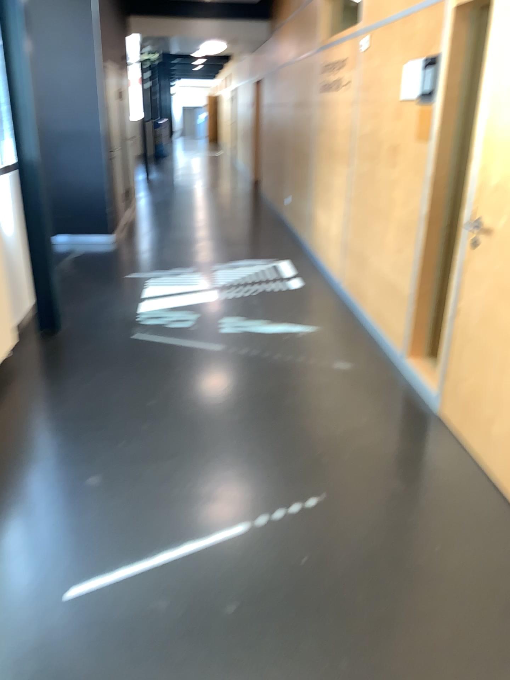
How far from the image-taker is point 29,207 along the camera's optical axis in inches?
144

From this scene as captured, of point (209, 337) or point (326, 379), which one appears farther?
point (209, 337)

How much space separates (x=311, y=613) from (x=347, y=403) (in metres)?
1.42

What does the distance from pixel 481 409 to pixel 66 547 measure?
187 cm

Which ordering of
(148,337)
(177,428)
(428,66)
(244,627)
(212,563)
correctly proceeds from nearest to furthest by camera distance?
(244,627) < (212,563) < (177,428) < (428,66) < (148,337)

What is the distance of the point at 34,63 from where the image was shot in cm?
348

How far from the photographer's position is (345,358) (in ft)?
12.0

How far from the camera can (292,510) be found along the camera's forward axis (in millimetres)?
2291

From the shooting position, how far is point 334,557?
2055mm

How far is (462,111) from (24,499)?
9.42 feet

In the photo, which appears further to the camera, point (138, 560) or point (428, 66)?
point (428, 66)

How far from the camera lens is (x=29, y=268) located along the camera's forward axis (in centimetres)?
374

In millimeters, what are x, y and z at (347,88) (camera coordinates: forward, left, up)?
(4547, -754, 1963)

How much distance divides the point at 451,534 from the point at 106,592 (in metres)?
1.29

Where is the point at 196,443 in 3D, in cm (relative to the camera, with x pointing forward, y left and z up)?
(273, 28, -53)

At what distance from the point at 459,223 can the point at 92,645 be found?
7.76ft

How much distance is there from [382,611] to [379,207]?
9.16 feet

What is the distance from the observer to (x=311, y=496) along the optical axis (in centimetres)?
237

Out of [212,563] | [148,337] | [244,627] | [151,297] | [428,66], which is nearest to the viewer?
[244,627]

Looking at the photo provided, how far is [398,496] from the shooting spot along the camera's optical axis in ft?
7.84

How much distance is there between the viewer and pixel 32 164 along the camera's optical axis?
12.1ft

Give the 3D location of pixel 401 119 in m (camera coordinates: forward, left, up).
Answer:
(3.64, -0.95, 1.37)

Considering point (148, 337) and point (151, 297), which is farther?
point (151, 297)
